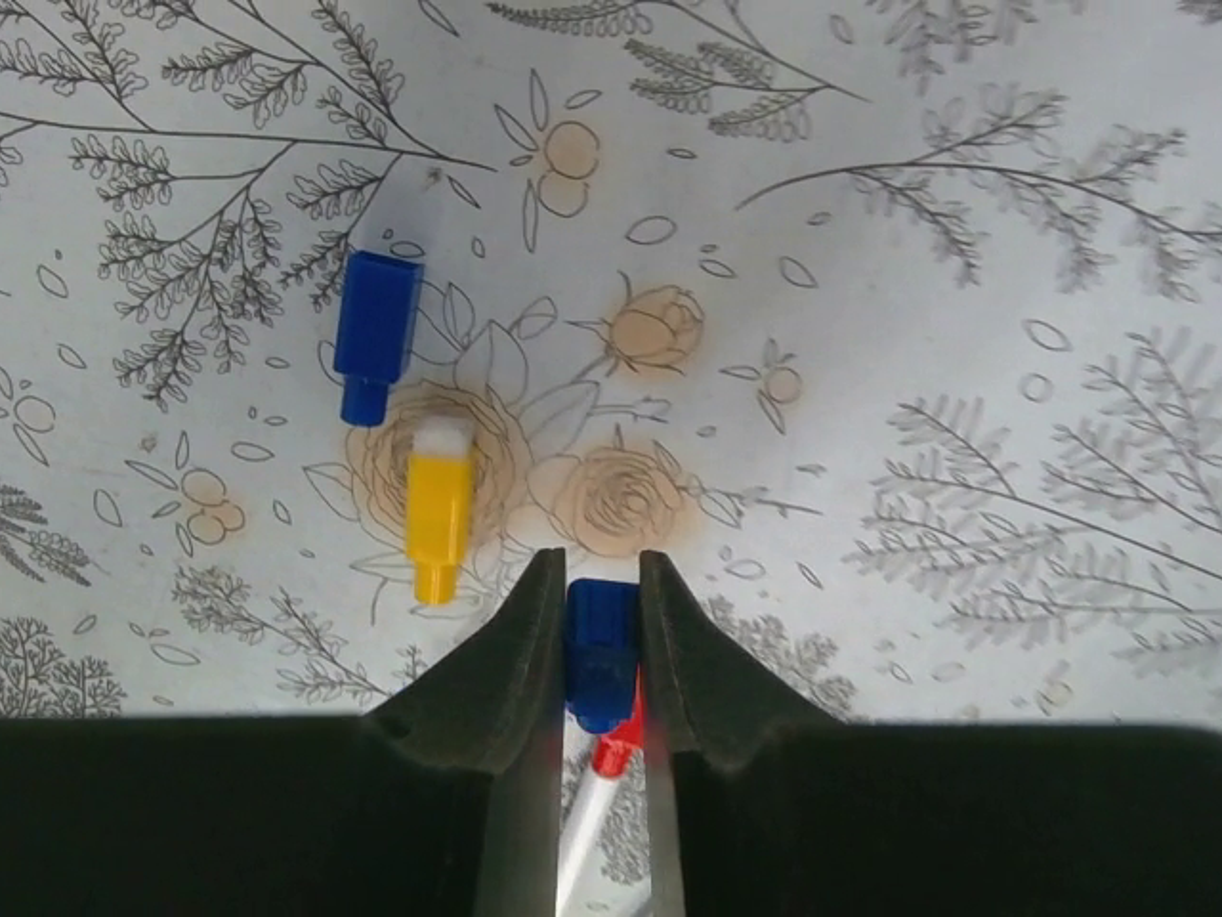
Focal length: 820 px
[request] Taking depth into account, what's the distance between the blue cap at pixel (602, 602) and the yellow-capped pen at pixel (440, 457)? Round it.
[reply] 2 inches
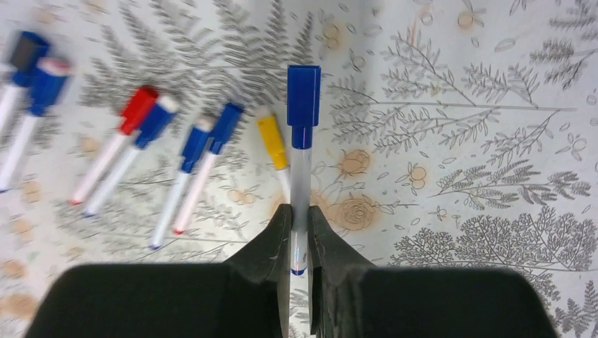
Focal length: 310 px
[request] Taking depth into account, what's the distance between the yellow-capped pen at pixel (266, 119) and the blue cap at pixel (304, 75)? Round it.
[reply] 3 inches
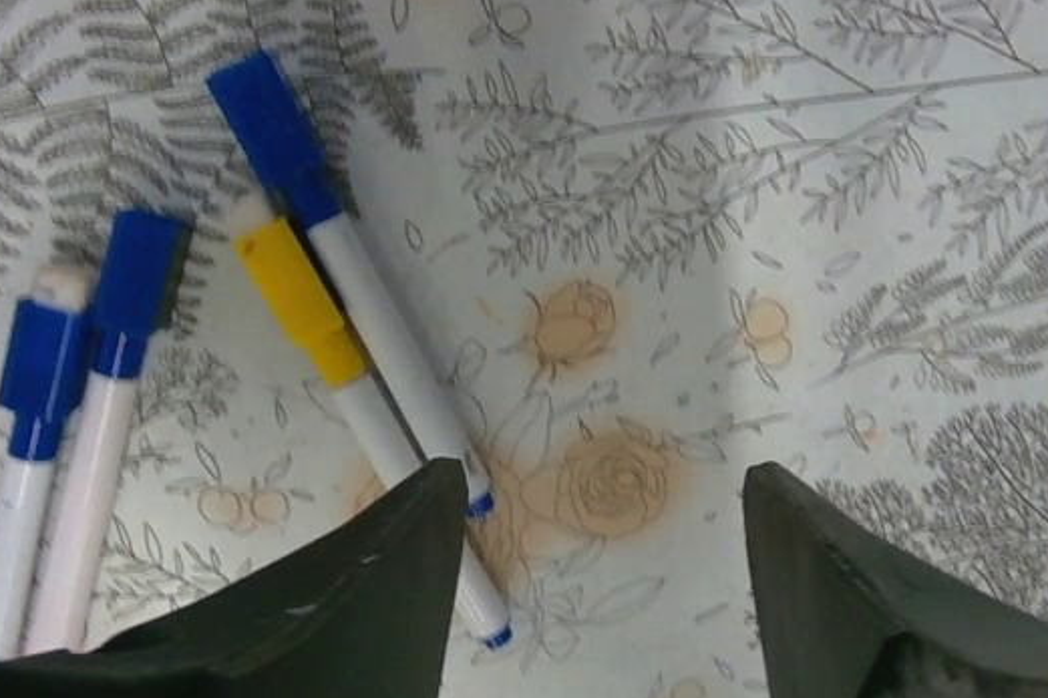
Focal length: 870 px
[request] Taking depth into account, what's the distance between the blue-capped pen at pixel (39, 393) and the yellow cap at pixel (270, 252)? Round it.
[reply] 2 inches
